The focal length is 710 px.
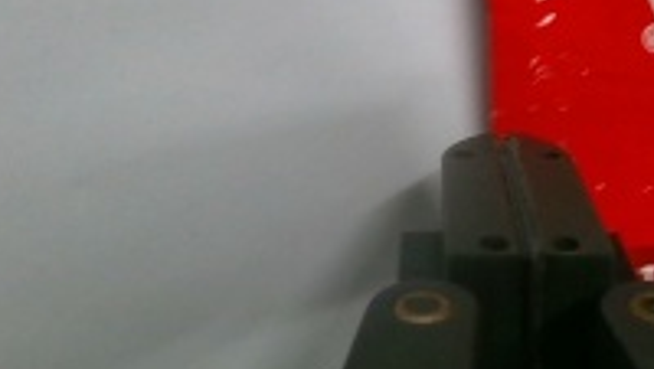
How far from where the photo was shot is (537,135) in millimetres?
118

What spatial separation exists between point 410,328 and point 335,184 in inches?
1.86

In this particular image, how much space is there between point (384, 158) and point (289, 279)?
25 mm

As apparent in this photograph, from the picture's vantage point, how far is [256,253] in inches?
4.09

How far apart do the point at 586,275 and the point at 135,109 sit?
62 millimetres

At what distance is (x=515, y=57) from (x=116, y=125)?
67mm

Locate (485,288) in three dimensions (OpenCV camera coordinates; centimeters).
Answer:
(1.7, 1.1, 7.3)

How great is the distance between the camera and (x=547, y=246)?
72mm

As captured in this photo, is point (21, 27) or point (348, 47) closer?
point (21, 27)

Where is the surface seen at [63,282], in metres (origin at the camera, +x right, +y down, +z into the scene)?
(-0.032, 0.012, 0.093)

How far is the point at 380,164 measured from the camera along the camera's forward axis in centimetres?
11.5

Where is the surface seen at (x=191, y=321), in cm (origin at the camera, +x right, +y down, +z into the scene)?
(-1.8, 1.8, 9.9)

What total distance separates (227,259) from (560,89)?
0.065 meters

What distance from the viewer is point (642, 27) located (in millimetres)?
144

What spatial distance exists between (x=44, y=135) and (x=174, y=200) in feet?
0.059

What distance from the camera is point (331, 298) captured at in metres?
0.108

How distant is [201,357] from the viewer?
0.099 m

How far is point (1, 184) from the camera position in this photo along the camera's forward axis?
91 mm

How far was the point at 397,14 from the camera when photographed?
0.395 ft
